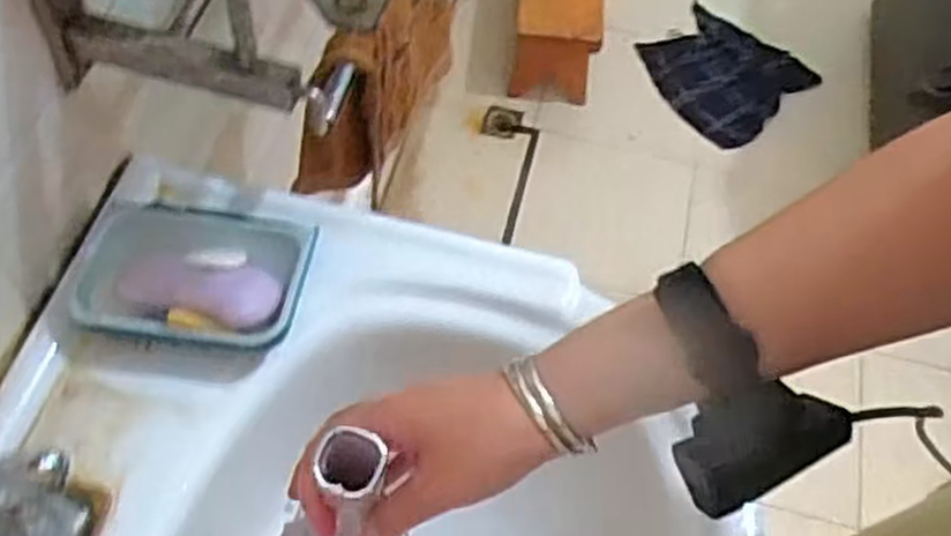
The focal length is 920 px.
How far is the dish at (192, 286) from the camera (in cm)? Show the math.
Edge pixels: (80, 263), (299, 299)
Real size ≈ 13.7 cm
Size in pixels = √((299 − 80)² + (299 − 263)²) = 222 px
Depth = focal length × real size ÷ size in pixels = 920 × 13.7 ÷ 222 = 56.8 cm
